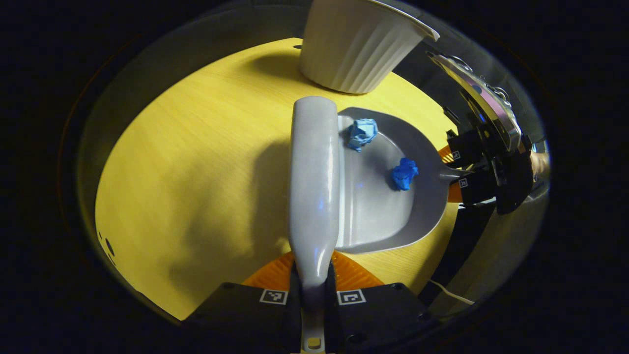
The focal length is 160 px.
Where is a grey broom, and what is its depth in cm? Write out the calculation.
Pixel: (314, 182)
Endpoints: (288, 224), (337, 225)
Size in the image = √((337 − 288)² + (225 − 224)²) = 49 px
Real size ≈ 3.1 cm
Distance = focal length × real size / size in the image = 160 × 3.1 / 49 = 10.1 cm
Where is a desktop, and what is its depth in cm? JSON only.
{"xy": [196, 157], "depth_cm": 17.4}
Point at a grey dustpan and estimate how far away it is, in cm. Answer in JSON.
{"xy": [378, 216], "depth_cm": 19.9}
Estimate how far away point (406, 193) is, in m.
0.22
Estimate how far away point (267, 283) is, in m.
0.07
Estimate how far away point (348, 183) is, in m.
0.20
